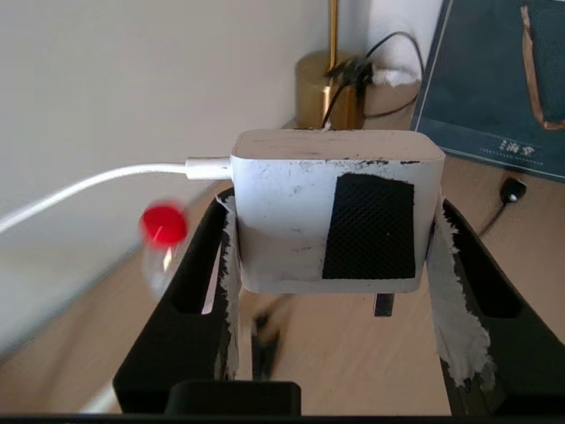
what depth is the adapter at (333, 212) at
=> 0.111 m
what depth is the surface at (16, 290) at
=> 0.410 m
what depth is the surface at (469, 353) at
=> 0.083 m
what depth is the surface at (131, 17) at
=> 0.407 m
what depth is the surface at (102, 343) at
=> 0.487 m
